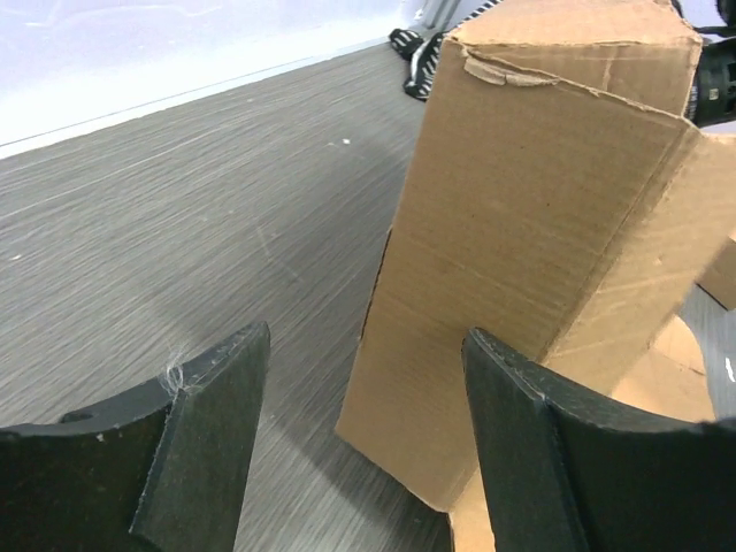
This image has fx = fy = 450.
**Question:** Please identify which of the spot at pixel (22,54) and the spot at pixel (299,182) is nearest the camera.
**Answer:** the spot at pixel (22,54)

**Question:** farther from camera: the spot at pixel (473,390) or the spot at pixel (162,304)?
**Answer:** the spot at pixel (162,304)

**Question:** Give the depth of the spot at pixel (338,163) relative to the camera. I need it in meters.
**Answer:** about 0.413 metres

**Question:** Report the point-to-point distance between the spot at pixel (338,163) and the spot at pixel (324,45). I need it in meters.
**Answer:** about 0.210 metres

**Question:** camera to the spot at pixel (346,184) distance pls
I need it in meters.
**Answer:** about 0.400 metres

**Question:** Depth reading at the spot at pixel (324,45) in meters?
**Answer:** about 0.531 metres

